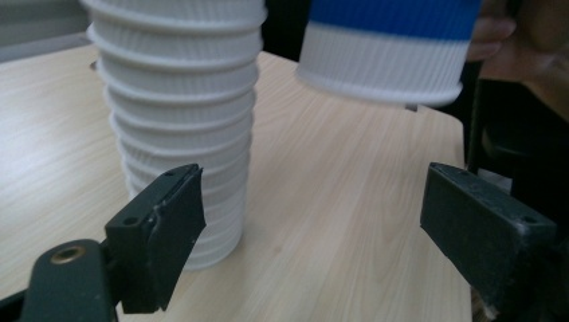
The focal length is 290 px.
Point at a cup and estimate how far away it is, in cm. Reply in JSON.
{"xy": [385, 46], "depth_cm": 10.4}
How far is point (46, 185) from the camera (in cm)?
24.6
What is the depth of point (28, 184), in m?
0.244
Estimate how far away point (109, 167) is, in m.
0.275
